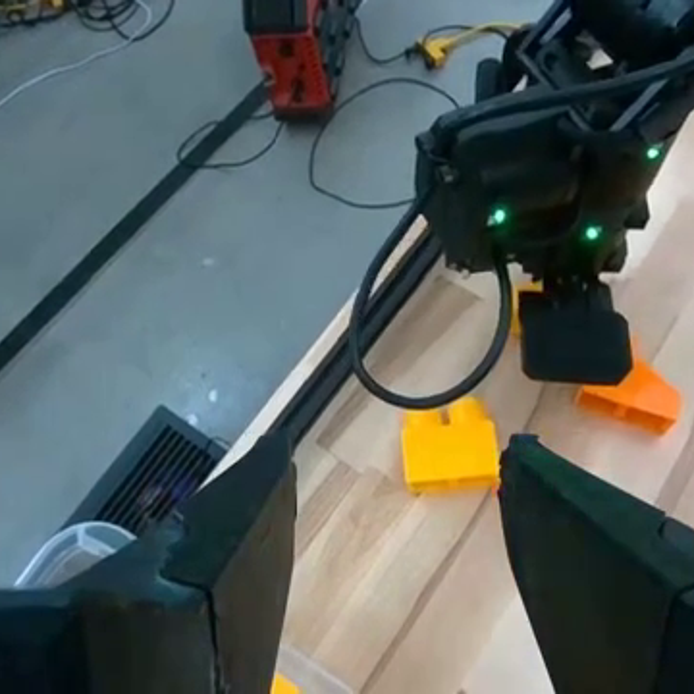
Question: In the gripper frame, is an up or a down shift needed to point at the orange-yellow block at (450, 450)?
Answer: It's down in the gripper's frame.

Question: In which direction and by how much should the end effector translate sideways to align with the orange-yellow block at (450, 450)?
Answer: I'd say 61 mm right.

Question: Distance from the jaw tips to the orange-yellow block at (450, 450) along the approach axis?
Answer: 279 mm more.

